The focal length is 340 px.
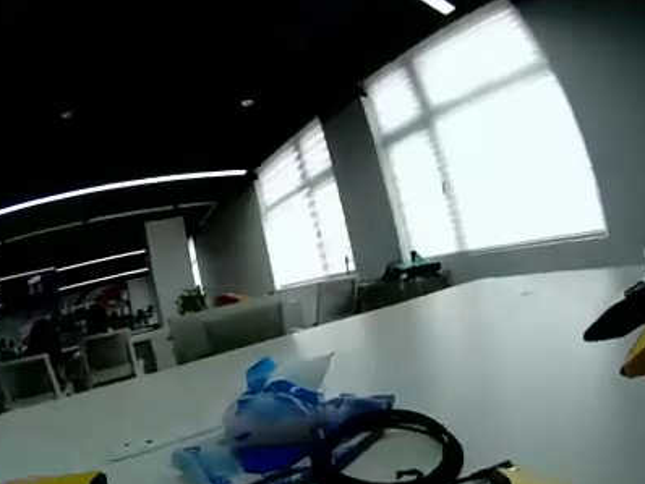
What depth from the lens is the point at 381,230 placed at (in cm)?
326.0

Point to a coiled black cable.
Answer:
(388,458)

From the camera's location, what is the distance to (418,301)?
1336mm

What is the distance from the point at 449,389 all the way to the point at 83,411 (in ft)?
2.327

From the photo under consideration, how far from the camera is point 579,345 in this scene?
401 mm

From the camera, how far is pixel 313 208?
13.924ft

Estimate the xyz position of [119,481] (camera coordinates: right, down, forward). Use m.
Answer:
(-0.217, 0.239, 0.245)

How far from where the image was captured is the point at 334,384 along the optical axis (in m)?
0.500

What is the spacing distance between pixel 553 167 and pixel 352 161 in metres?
2.066

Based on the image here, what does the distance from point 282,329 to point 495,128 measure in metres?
2.096

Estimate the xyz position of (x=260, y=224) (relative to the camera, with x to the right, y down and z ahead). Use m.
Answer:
(-0.957, -0.290, 5.255)

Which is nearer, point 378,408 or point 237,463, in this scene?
point 237,463

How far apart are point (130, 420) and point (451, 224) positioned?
2.660 metres

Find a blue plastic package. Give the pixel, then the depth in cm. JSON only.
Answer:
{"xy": [273, 423], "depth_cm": 28.4}

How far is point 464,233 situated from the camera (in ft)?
8.423

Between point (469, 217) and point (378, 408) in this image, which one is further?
point (469, 217)

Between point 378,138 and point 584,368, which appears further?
point 378,138

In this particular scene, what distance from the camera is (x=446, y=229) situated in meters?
2.725

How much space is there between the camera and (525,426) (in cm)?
23.9

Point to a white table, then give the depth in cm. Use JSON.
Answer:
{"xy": [572, 377], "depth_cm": 30.3}
